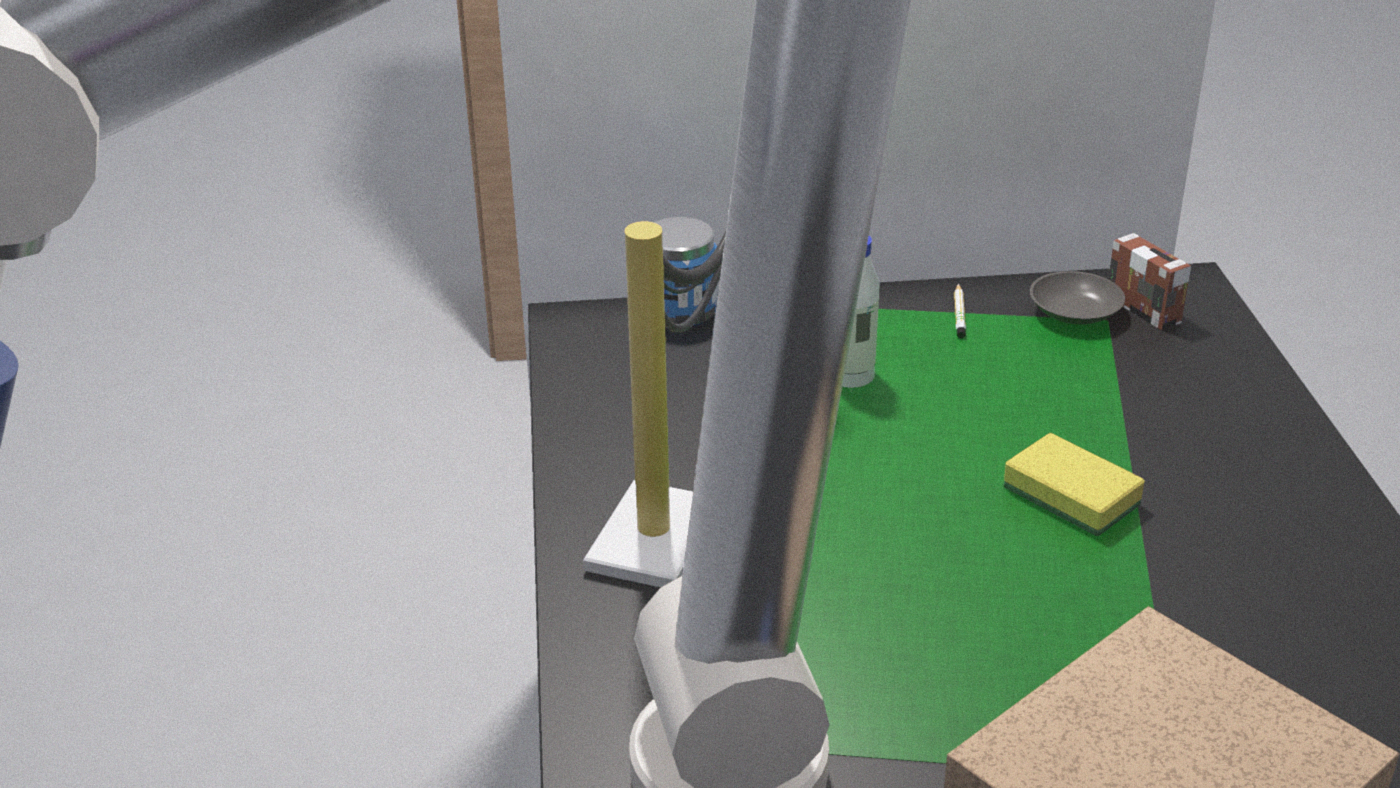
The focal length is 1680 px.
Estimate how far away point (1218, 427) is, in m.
1.577
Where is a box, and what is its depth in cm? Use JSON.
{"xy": [1150, 280], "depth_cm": 171.3}
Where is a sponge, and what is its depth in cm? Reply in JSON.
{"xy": [1074, 484], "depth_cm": 145.8}
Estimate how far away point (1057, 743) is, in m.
1.171
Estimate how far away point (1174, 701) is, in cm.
120.4
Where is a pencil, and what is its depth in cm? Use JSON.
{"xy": [960, 313], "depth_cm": 173.7}
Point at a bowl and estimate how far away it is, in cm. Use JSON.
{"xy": [1077, 297], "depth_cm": 177.0}
